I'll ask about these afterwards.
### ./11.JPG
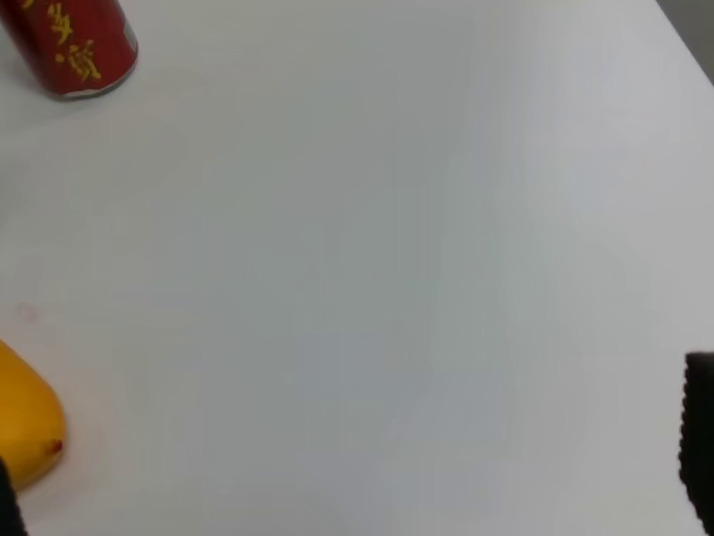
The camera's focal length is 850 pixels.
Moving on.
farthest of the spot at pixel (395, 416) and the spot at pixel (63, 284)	The spot at pixel (63, 284)
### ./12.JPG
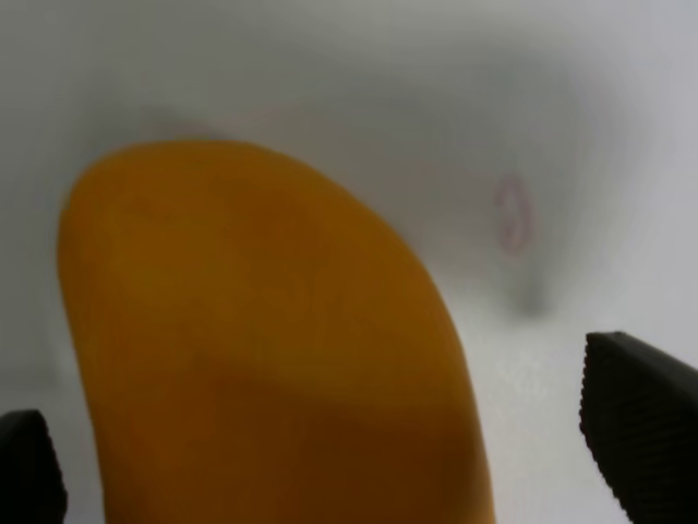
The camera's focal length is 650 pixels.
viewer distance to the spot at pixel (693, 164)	13.7 cm
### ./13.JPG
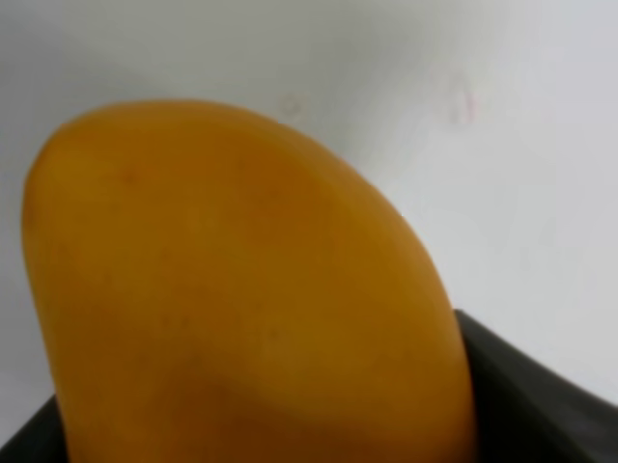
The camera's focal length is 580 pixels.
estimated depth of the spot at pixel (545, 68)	16.7 cm
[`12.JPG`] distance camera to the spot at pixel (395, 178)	13.7 cm
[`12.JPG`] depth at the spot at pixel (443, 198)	13.8 cm
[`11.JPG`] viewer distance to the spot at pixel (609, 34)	48.2 cm
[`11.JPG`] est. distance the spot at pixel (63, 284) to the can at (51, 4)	15.3 cm
